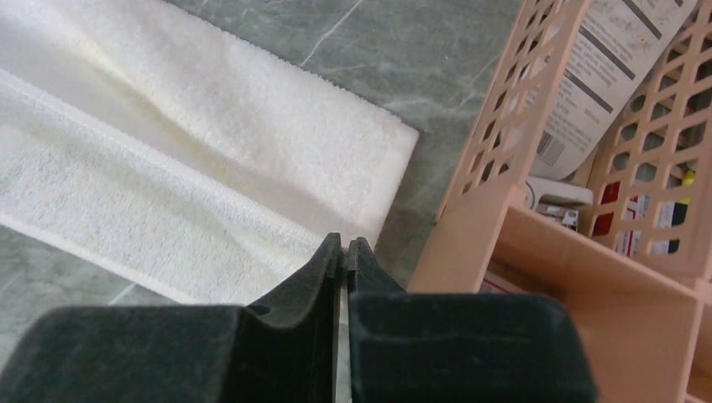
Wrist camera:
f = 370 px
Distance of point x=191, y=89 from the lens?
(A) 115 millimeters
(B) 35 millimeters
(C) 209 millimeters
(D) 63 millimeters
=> C
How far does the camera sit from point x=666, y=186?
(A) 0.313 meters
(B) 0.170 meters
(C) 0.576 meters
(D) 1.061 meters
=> B
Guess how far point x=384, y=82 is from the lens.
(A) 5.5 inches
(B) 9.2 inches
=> B
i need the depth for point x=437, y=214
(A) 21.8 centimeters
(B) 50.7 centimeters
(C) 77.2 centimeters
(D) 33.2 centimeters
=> A
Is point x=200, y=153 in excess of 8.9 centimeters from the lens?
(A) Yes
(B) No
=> A
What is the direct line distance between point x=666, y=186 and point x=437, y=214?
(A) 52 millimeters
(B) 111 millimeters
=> B
